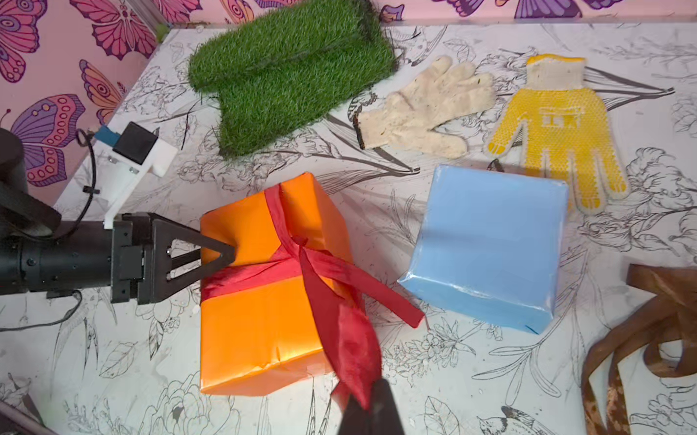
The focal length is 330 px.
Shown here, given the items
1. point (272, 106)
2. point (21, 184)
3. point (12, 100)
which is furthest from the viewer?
point (12, 100)

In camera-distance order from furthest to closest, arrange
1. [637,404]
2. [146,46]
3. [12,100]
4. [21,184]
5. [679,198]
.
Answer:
[146,46], [12,100], [679,198], [637,404], [21,184]

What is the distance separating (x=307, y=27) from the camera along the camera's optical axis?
0.576 m

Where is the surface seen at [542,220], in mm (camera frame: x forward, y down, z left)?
(307, 2, -187)

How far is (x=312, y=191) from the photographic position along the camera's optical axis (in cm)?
35.4

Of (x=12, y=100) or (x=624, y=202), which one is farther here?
(x=12, y=100)

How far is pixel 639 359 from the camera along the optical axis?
0.307m

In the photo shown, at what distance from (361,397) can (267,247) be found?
269mm

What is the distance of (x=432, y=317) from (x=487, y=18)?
1.618 feet

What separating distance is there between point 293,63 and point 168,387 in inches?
19.63

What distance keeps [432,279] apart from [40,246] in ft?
1.082

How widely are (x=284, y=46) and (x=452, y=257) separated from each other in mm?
462

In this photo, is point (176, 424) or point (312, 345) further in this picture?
point (176, 424)

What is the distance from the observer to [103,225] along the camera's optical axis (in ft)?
1.004

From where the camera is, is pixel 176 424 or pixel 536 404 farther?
pixel 176 424

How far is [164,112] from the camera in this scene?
672 millimetres

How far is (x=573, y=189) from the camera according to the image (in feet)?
1.252

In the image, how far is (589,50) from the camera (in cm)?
45.8

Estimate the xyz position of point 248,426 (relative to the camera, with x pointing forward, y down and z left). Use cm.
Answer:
(38.7, 22.1, 11.2)

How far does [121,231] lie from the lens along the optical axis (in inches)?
11.25

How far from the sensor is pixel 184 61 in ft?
2.385

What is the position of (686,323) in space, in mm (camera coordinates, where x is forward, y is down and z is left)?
(293, 94, -319)

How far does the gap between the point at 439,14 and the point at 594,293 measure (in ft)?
1.630
